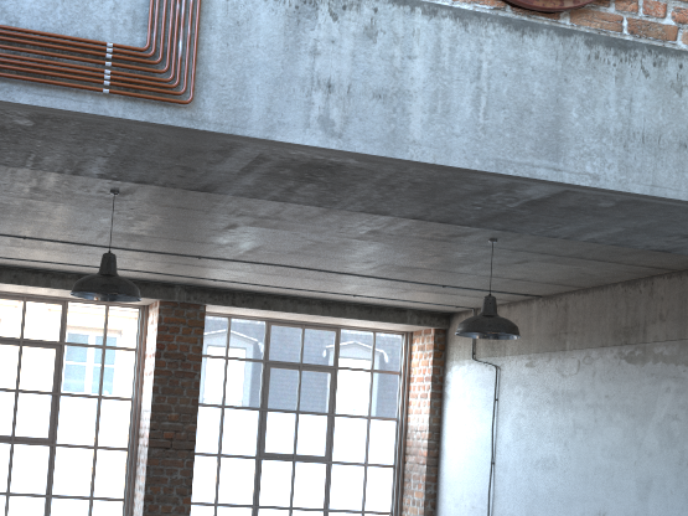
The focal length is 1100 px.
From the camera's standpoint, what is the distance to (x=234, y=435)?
43.9 feet

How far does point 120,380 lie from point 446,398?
396 centimetres

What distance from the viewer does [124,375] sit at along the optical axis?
42.7 feet

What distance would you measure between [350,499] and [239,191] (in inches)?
362

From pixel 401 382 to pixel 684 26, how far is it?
942 cm

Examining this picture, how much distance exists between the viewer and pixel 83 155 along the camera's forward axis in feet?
15.5

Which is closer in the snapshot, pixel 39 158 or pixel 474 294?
pixel 39 158

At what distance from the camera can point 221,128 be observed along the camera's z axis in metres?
4.25

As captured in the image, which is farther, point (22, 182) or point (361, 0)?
point (22, 182)

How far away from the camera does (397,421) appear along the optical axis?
46.3ft

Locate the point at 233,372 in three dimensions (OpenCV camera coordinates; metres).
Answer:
(-1.36, 1.42, 13.48)

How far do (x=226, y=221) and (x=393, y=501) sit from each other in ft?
21.5

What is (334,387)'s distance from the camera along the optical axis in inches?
547

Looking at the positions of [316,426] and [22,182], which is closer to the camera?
[22,182]

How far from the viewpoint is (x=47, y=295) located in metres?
12.8

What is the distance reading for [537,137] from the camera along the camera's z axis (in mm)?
4726

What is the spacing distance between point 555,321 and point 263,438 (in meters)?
4.14

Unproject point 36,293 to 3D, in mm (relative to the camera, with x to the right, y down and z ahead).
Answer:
(-3565, 404, 12552)

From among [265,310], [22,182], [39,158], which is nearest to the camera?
[39,158]

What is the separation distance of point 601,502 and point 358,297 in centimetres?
378

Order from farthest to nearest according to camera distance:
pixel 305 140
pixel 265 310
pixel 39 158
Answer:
pixel 265 310
pixel 39 158
pixel 305 140

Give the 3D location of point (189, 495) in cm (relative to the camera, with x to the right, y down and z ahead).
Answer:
(-176, 271, 1231)

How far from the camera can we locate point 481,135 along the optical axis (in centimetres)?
463
